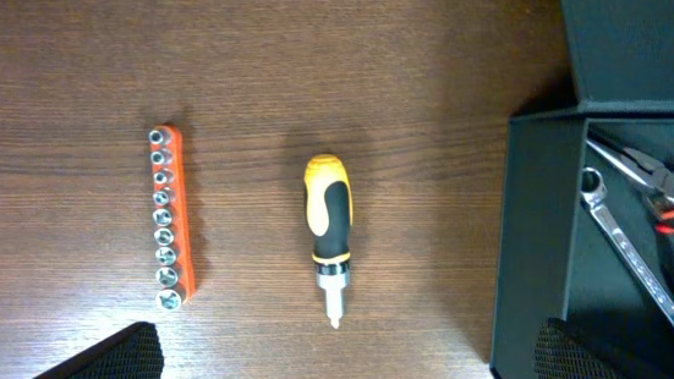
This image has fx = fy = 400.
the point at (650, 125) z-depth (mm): 250
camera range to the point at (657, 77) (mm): 178
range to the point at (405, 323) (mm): 280
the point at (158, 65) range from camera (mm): 266
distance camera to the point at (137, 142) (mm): 272
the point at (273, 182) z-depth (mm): 271
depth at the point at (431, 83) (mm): 258
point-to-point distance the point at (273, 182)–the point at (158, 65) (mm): 107
